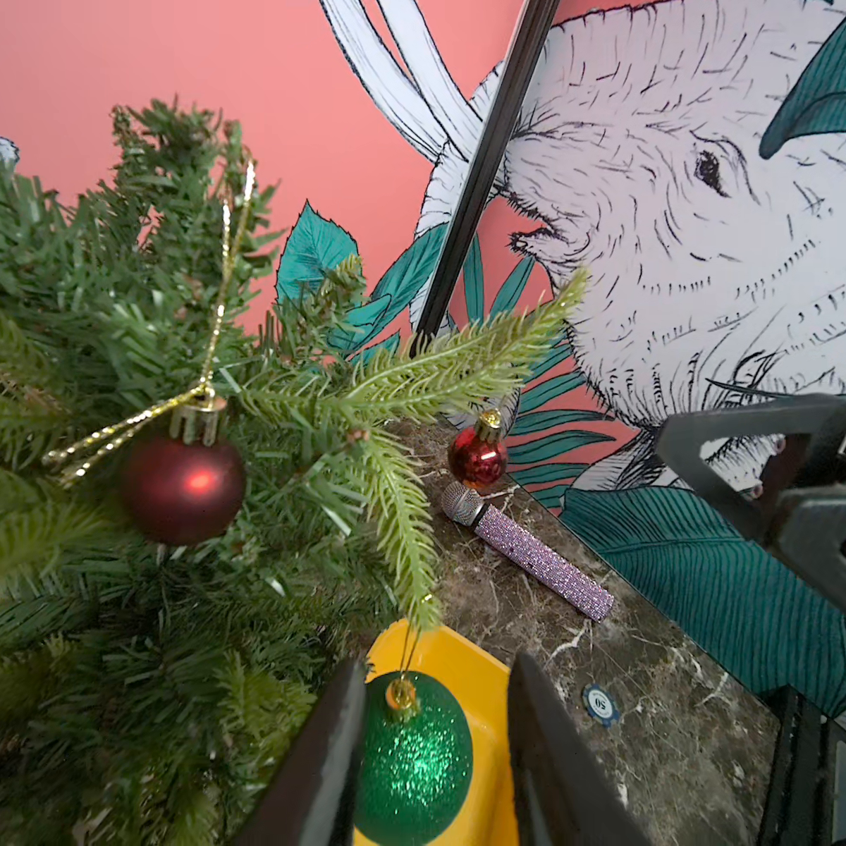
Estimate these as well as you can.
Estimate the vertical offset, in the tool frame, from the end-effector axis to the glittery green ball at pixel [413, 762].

Down: 98 mm.

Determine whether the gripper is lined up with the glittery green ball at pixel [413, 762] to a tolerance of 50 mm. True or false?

False.

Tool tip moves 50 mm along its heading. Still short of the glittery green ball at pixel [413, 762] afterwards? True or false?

False.

